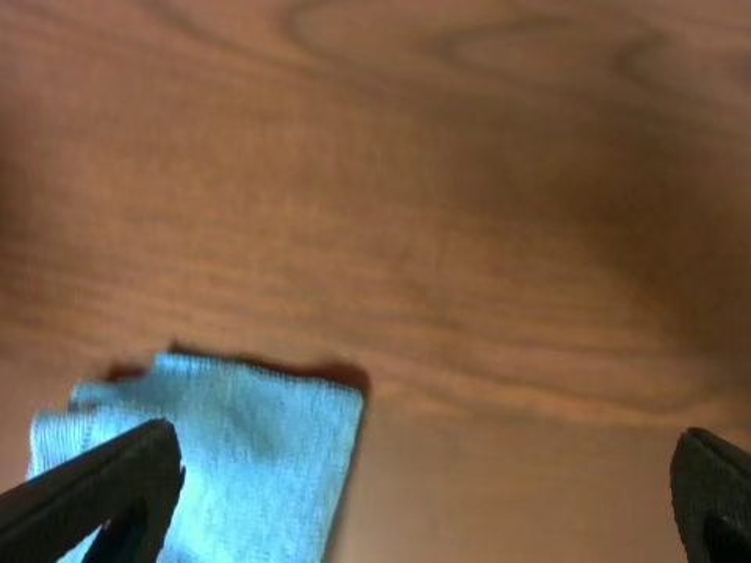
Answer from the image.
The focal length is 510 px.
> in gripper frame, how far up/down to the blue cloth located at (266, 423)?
It's 11.2 centimetres down.
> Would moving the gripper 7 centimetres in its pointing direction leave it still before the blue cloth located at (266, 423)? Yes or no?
yes
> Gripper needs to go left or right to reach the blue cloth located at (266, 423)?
Should be left.
